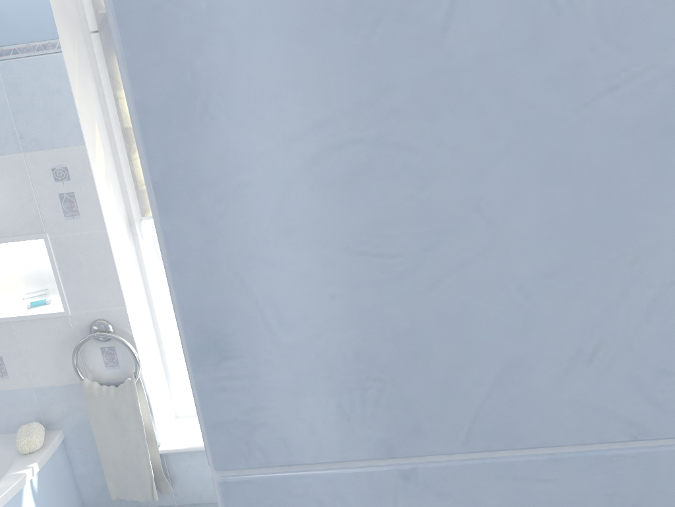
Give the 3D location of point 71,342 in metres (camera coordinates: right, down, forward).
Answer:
(-1.13, 0.38, 2.48)

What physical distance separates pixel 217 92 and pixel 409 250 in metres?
0.09

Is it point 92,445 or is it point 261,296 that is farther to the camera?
point 92,445

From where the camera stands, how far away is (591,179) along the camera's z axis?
0.20m

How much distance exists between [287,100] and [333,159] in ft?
0.08

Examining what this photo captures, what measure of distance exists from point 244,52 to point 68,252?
2.40 m

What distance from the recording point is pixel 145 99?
20 centimetres

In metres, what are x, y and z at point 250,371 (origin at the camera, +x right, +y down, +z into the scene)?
(-0.03, 0.05, 0.23)

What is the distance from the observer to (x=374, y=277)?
0.22 m

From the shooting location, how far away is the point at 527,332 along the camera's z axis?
219 mm

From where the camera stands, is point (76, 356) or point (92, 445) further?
point (92, 445)

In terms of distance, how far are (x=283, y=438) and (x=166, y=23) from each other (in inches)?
6.4

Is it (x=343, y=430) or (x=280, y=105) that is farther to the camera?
(x=343, y=430)

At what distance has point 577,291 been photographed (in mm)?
213

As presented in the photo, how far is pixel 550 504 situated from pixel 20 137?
2423 mm

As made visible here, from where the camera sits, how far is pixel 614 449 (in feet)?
0.77

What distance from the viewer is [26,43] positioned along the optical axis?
2111mm

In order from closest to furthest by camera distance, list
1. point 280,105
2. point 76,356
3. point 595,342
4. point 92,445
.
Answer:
point 280,105, point 595,342, point 76,356, point 92,445

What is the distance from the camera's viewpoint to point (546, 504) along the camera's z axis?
0.24 metres

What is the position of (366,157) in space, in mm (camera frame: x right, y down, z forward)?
(10, -33, 202)

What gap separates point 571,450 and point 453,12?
173mm

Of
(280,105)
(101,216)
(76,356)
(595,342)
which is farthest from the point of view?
(76,356)

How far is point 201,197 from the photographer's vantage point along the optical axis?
0.21 metres
